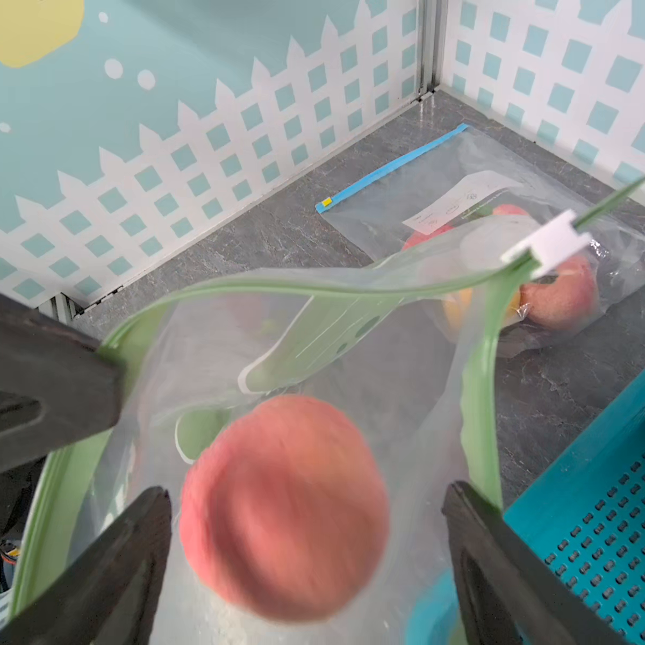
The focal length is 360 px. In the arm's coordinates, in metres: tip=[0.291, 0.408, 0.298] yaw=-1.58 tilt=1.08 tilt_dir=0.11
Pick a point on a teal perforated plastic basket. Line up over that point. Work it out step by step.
Teal perforated plastic basket: pixel (634, 531)
Where the gripper would land: (370, 560)
Error right in the picture ≈ 0.213 m
Error up in the picture ≈ 0.019 m
Picture right, in the arm's axes = (cos(yaw), sin(yaw)) = (cos(-1.58), sin(-1.58)) = (-0.009, -1.000)
Picture up, in the arm's axes = (-sin(yaw), cos(yaw)) = (1.000, -0.009)
Move = error right × picture right + error up × picture up = 0.213 × (-0.009, -1.000) + 0.019 × (1.000, -0.009) = (0.017, -0.213) m
Goal = tip + move = (0.291, 0.408) + (0.017, -0.213) = (0.308, 0.195) m
Distance to move = √(0.017² + (-0.213)²) = 0.214 m
Lined up to begin with (within 0.02 m)? 0.214 ≥ 0.02, so no
